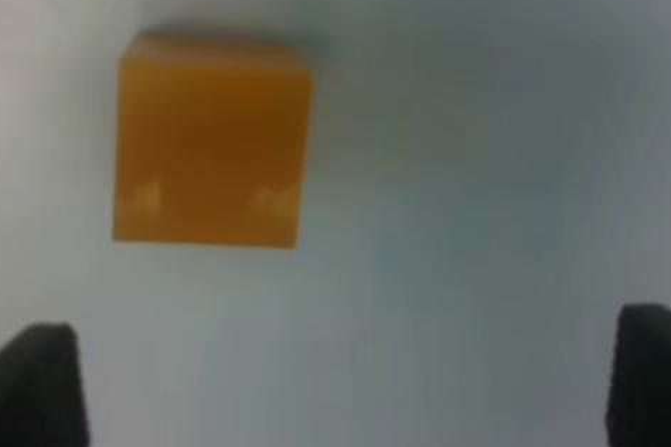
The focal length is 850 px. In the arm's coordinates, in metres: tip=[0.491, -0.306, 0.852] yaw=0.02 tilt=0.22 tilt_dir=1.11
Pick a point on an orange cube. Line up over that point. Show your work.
Orange cube: at (211, 142)
Going straight down, the gripper lands at: (295, 229)
Offset right in the picture: about -0.017 m
Offset up in the picture: about 0.019 m
Picture right, in the arm's axes = (cos(yaw), sin(yaw)) = (cos(0.02), sin(0.02)) = (1.000, 0.020)
Picture up, in the arm's axes = (-sin(yaw), cos(yaw)) = (-0.020, 1.000)
Move = offset right * picture right + offset up * picture up = -0.017 * (1.000, 0.020) + 0.019 * (-0.020, 1.000) = (-0.017, 0.019) m
Goal = tip + move = (0.491, -0.306) + (-0.017, 0.019) = (0.474, -0.287) m
Length of the move = sqrt((-0.017)^2 + 0.019^2) = 0.025 m
Lined up to begin with (within 0.02 m)? 0.025 >= 0.02, so no
